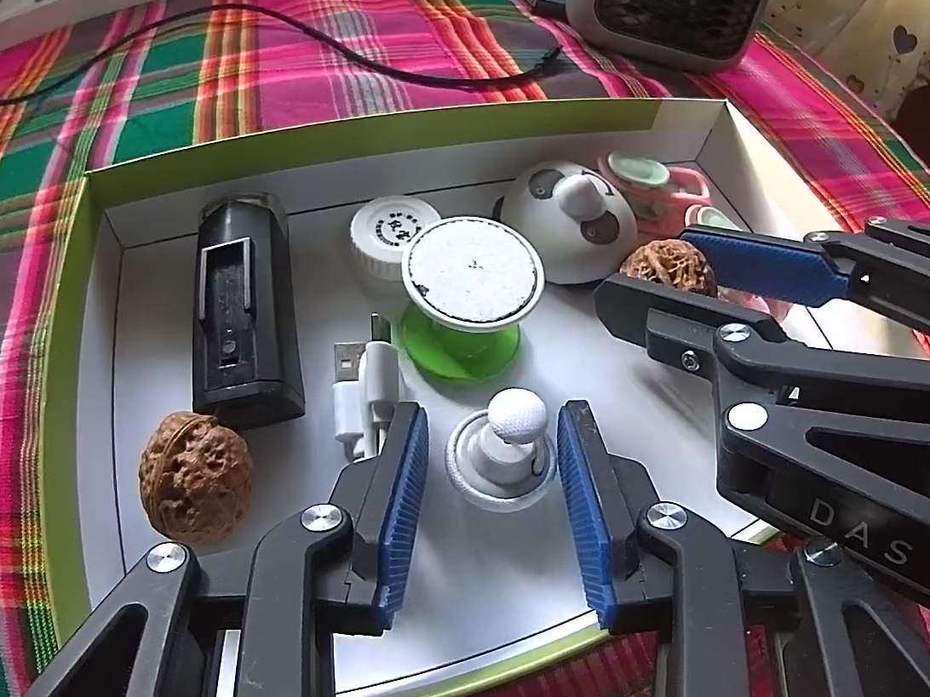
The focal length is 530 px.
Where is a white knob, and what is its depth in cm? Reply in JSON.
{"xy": [516, 413], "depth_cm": 10.2}
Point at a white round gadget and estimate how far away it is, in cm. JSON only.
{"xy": [502, 455], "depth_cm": 10.9}
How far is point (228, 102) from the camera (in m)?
0.199
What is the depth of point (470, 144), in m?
0.170
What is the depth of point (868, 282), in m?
0.123
